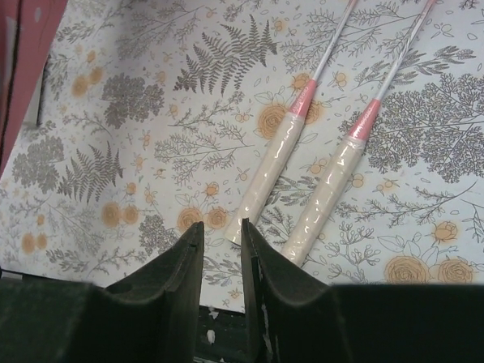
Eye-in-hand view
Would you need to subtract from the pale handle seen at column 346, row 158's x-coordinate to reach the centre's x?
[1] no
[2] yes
2
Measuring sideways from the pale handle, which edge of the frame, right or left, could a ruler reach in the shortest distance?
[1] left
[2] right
2
